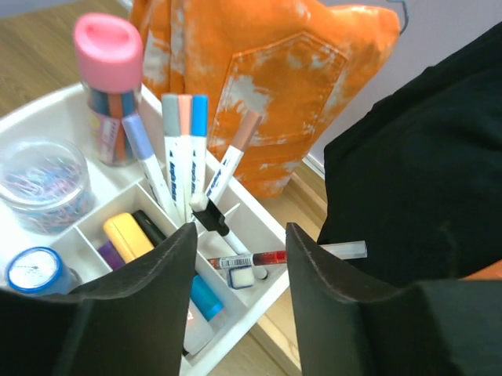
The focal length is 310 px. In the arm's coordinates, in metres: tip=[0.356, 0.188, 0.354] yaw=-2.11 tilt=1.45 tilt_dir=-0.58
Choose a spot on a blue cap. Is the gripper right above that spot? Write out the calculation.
Blue cap: pixel (199, 102)
Going straight down, the gripper lands at: (204, 287)
Offset right in the image ≈ -0.025 m
Offset up in the image ≈ 0.116 m
Image right, in the arm's axes = (cos(yaw), sin(yaw)) = (cos(-2.11), sin(-2.11)) = (-0.513, -0.858)
Image up, in the arm's axes = (-sin(yaw), cos(yaw)) = (0.858, -0.513)
Move = offset right × image right + offset up × image up = -0.025 × (-0.513, -0.858) + 0.116 × (0.858, -0.513) = (0.112, -0.038) m
New position = tip + move = (0.356, 0.188) + (0.112, -0.038) = (0.468, 0.150) m
Distance to move = √(0.112² + (-0.038)²) = 0.118 m
Lined up (within 0.02 m)? 0.118 ≥ 0.02, so no
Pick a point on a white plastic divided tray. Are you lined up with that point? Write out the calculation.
White plastic divided tray: pixel (58, 115)
Going straight down, the gripper lands at: (204, 287)
Offset right in the image ≈ -0.133 m
Offset up in the image ≈ 0.122 m
Image right, in the arm's axes = (cos(yaw), sin(yaw)) = (cos(-2.11), sin(-2.11)) = (-0.513, -0.858)
Image up, in the arm's axes = (-sin(yaw), cos(yaw)) = (0.858, -0.513)
Move = offset right × image right + offset up × image up = -0.133 × (-0.513, -0.858) + 0.122 × (0.858, -0.513) = (0.173, 0.052) m
New position = tip + move = (0.356, 0.188) + (0.173, 0.052) = (0.529, 0.240) m
Distance to move = √(0.173² + 0.052²) = 0.181 m
Lined up (within 0.02 m)? 0.181 ≥ 0.02, so no
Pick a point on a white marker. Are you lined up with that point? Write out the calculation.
White marker: pixel (169, 99)
Going straight down, the gripper lands at: (204, 287)
Offset right in the image ≈ -0.046 m
Offset up in the image ≈ 0.112 m
Image right, in the arm's axes = (cos(yaw), sin(yaw)) = (cos(-2.11), sin(-2.11)) = (-0.513, -0.858)
Image up, in the arm's axes = (-sin(yaw), cos(yaw)) = (0.858, -0.513)
Move = offset right × image right + offset up × image up = -0.046 × (-0.513, -0.858) + 0.112 × (0.858, -0.513) = (0.120, -0.018) m
New position = tip + move = (0.356, 0.188) + (0.120, -0.018) = (0.476, 0.170) m
Distance to move = √(0.120² + (-0.018)²) = 0.121 m
Lined up (within 0.02 m)? 0.121 ≥ 0.02, so no
